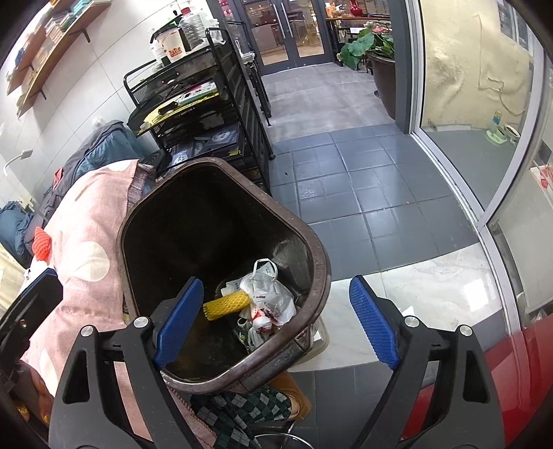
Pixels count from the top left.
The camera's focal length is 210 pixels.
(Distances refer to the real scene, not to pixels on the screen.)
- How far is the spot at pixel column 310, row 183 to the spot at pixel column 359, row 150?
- Around 42 centimetres.
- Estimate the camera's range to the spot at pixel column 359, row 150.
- Roughly 122 centimetres from the viewpoint.
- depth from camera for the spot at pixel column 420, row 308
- About 62 centimetres.
